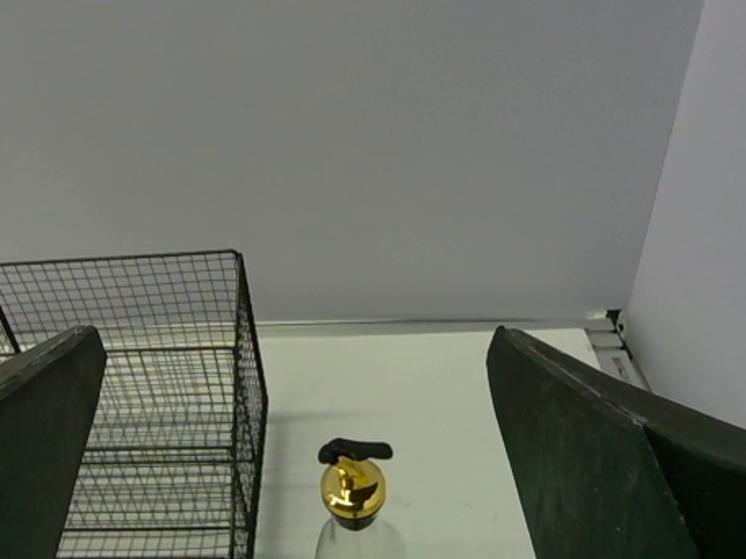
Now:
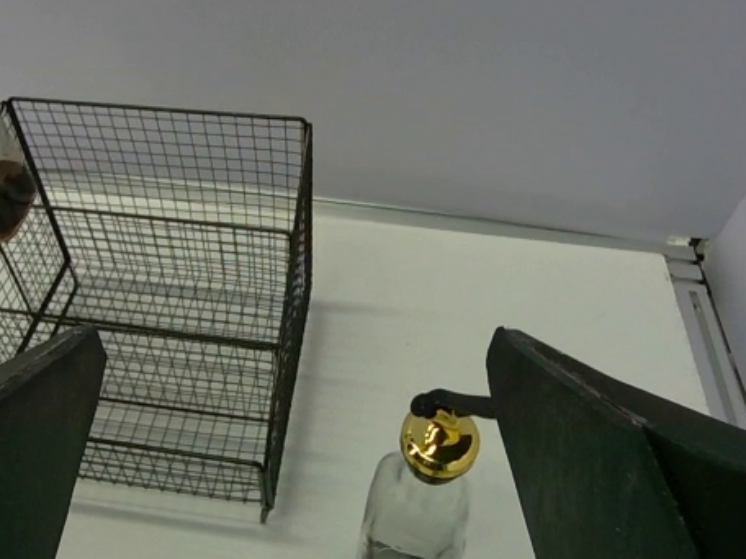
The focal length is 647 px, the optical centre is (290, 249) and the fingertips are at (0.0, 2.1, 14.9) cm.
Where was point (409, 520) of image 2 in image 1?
out of view
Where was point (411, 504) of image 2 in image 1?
[346, 556]
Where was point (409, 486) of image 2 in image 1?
[342, 540]
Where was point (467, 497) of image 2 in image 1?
[398, 545]
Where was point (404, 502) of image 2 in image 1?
[341, 557]
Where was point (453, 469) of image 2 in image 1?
[368, 507]
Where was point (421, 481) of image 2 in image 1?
[347, 529]
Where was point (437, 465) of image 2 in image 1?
[355, 506]
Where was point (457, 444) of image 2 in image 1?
[367, 487]
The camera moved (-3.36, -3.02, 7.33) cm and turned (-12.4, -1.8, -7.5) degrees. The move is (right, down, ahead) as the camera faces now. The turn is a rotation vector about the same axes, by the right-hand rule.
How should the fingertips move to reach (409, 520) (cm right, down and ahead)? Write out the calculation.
In image 1: out of view, so can't triangulate
Estimated depth ≈ 32.2 cm
Right of the camera = (x - centre x) × depth / focal length = (409 - 290) × 32.2 / 647 = 5.9 cm
Down from the camera = (y - centre y) × depth / focal length = (520 - 249) × 32.2 / 647 = 13.5 cm
From the fingertips = (right, down, depth) - fingertips = (5.9, 13.5, 32.2) - (0.0, 2.1, 14.9) = (5.9, 11.4, 17.3) cm
Would the fingertips close on that exact spot? no
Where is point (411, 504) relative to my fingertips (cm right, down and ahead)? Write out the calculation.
In image 1: (346, 556)
Lens distortion: small
Without the rotation = (346, 556) rotated by (12.4, 1.8, 7.5) degrees = (333, 404)
Shift in y = 404 - 504 = -100 px
Pixels from centre = 404 - 249 = 155 px
Depth = (focal length × move down - pixels from centre × move ahead) / shift = (647 × (-3.02) - 155 × 7.33) / (-100) = (-1953.94 - 1136.15) / (-100) = -3090.09 / (-100) = 30.9 cm
Right of the camera = (x - centre x) × depth / focal length = (411 - 290) × 30.9 / 647 = 5.8 cm
Down from the camera = (y - centre y) × depth / focal length = (504 - 249) × 30.9 / 647 = 12.2 cm
From the fingertips = (right, down, depth) - fingertips = (5.8, 12.2, 30.9) - (0.0, 2.1, 14.9) = (5.8, 10.1, 16.0) cm
Would the fingertips close on that exact spot? no
